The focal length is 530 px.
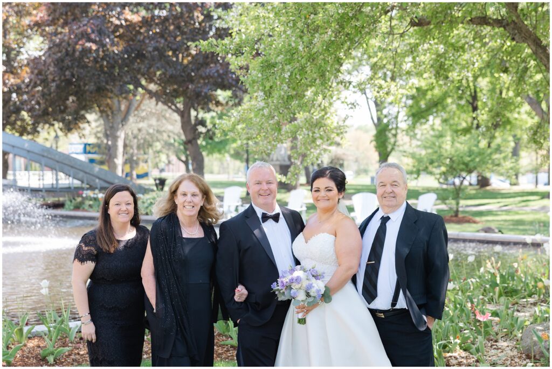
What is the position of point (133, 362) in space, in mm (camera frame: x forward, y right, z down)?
(4320, -1159, 1446)

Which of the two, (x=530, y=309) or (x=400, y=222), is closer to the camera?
(x=400, y=222)

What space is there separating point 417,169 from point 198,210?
15409 mm

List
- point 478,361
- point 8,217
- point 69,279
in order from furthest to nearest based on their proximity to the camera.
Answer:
point 8,217 → point 69,279 → point 478,361

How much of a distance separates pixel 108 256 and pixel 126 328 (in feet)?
1.99

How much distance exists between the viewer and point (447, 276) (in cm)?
394

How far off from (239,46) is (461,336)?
191 inches

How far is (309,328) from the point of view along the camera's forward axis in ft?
13.3

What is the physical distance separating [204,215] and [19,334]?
2.89 metres

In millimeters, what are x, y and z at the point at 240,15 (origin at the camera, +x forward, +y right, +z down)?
(9703, -645, -3091)

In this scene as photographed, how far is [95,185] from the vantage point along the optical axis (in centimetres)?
2414

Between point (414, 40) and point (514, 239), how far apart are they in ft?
20.7

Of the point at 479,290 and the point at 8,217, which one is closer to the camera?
the point at 479,290

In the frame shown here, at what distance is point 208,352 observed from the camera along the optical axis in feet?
13.9

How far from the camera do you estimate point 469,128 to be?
82.5ft

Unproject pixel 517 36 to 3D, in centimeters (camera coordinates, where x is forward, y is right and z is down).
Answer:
(668, 303, -186)

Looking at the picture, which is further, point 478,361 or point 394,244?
point 478,361

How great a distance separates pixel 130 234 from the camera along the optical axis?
14.4ft

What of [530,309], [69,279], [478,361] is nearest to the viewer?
[478,361]

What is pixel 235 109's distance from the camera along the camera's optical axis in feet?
33.0

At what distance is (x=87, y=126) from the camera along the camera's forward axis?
48.3m

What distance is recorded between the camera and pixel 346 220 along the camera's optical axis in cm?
401

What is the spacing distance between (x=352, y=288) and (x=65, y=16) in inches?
879
